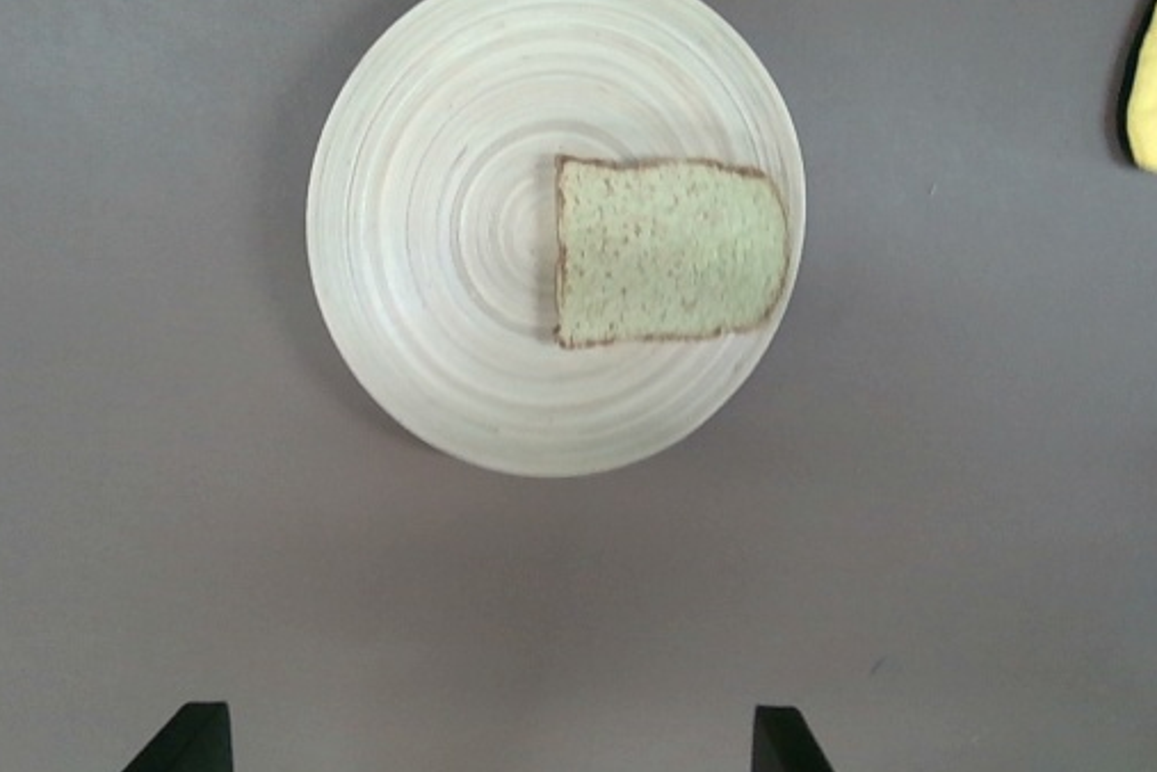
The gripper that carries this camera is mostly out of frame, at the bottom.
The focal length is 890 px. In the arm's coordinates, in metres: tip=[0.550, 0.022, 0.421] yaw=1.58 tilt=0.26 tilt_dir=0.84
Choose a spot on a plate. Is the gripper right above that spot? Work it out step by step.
Plate: pixel (439, 231)
Going straight down, the gripper lands at: (401, 361)
Offset right in the image ≈ 0.028 m
Offset up in the image ≈ 0.076 m
Image right, in the arm's axes = (cos(yaw), sin(yaw)) = (cos(1.58), sin(1.58)) = (-0.009, 1.000)
Image up, in the arm's axes = (-sin(yaw), cos(yaw)) = (-1.000, -0.009)
Move = offset right · image right + offset up · image up = 0.028 · (-0.009, 1.000) + 0.076 · (-1.000, -0.009) = (-0.076, 0.027) m
Target = tip + move = (0.550, 0.022) + (-0.076, 0.027) = (0.474, 0.049) m
Length of the move = √((-0.076)² + 0.027²) = 0.081 m
Lined up (within 0.02 m)? 0.081 ≥ 0.02, so no
